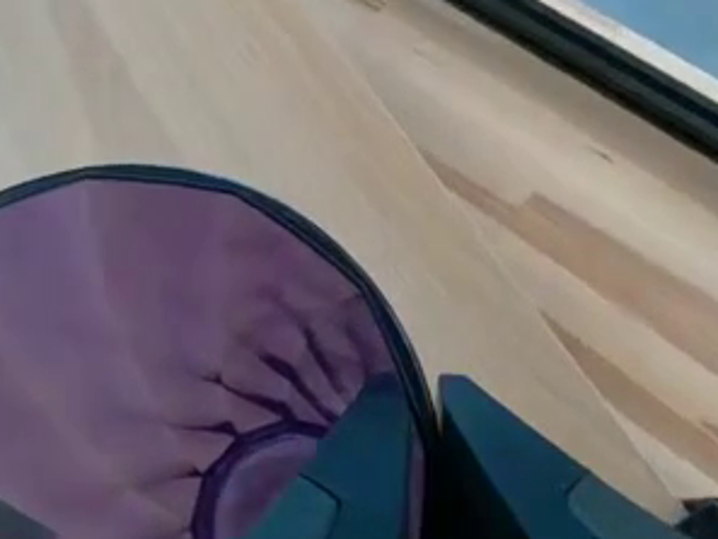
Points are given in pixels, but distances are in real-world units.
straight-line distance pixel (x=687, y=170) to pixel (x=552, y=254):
9.6 cm
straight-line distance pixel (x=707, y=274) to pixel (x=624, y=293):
4.8 cm
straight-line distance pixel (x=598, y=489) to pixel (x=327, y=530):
2.6 cm
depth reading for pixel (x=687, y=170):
47.3 cm
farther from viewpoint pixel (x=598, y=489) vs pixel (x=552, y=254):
Pixel (x=552, y=254)
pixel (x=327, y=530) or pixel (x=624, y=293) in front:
Pixel (x=327, y=530)
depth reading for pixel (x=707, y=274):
45.6 cm
